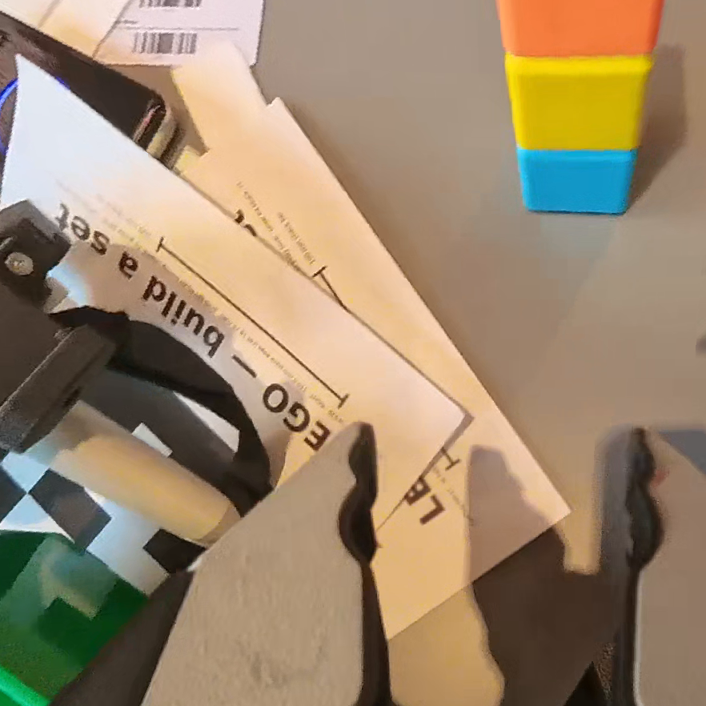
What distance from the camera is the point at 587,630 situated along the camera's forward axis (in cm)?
21.7

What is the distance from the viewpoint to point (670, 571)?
3.12 inches

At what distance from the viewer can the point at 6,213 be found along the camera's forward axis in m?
0.239

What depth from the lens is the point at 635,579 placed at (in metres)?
0.087

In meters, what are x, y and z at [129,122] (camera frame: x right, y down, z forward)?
(-0.085, -0.087, 0.323)

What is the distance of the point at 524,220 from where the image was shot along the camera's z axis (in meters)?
0.271

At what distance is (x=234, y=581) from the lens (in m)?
0.091

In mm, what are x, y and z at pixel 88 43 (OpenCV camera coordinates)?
(-109, -128, 362)

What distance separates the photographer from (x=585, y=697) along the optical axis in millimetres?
720

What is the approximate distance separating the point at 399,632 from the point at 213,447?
0.360 ft

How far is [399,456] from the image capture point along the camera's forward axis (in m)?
0.252

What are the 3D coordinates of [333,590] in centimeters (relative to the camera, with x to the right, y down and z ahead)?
(-0.3, 3.3, 8.7)

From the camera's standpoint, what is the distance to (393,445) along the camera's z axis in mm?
253
